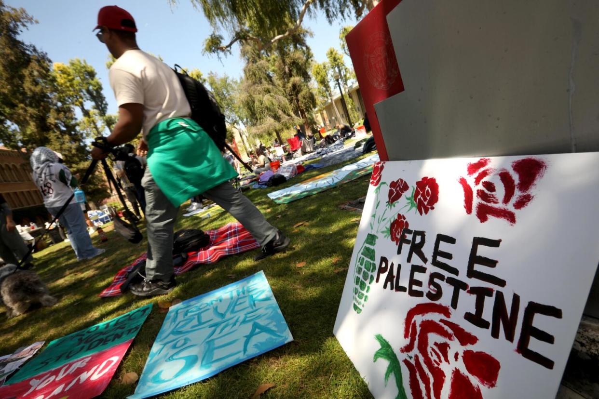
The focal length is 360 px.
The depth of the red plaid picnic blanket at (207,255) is 2.67 m.
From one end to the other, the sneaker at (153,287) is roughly 0.28 m.
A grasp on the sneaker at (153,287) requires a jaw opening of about 0.10 m.
